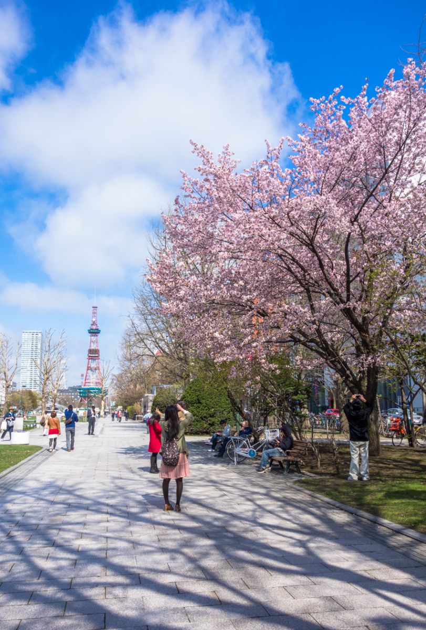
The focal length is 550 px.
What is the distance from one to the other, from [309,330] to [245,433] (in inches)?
207

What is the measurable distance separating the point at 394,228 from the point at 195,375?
1385 centimetres

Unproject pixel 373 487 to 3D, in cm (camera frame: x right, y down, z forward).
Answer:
(321, 345, 1090)

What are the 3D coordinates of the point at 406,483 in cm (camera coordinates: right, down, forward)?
(401, 349, 1130)

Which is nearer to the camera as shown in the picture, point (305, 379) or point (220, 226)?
point (220, 226)

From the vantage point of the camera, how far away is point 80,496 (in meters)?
10.3

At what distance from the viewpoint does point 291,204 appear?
12.2 m

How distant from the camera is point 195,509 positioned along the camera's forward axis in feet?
29.8

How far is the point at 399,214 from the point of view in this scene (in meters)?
12.4

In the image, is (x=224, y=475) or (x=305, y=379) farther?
(x=305, y=379)

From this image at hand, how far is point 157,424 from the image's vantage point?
1402 cm

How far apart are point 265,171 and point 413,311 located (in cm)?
507

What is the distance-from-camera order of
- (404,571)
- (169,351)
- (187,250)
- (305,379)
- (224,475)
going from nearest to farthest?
(404,571)
(224,475)
(187,250)
(305,379)
(169,351)

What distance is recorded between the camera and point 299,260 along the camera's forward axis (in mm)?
13742

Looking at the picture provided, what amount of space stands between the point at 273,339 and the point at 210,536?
7793mm

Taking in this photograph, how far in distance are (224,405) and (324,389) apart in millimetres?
29639

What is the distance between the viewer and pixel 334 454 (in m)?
13.2

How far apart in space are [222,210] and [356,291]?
4.18m

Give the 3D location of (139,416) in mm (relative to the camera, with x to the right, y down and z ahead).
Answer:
(-10469, 14394, 77625)

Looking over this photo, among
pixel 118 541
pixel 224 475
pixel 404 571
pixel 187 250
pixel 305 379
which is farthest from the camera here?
pixel 305 379

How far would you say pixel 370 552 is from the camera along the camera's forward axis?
6438mm

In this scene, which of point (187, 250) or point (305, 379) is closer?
point (187, 250)

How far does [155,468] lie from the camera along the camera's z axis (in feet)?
46.0
